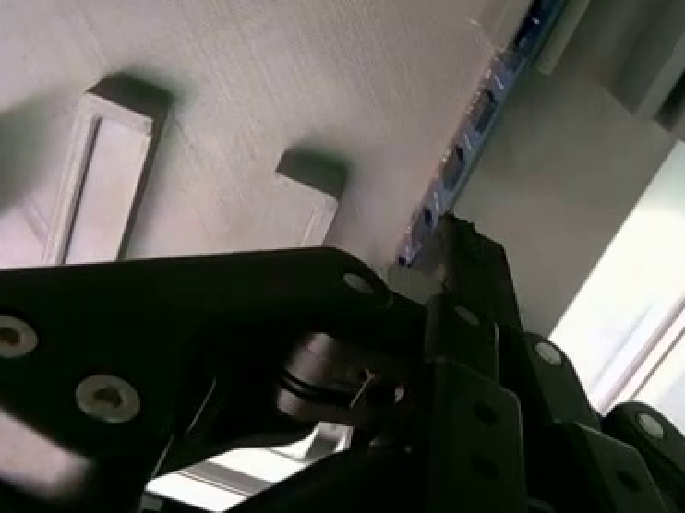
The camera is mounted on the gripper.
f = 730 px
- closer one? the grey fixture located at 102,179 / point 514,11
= point 514,11
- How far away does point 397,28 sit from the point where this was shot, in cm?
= 17.6
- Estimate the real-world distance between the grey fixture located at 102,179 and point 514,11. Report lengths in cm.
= 10.6
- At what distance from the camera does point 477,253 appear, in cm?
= 15.3
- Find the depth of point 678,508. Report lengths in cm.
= 10.6
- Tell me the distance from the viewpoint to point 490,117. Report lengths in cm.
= 16.2
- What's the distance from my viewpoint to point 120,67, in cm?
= 18.6
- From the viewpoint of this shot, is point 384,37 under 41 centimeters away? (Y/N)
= Y
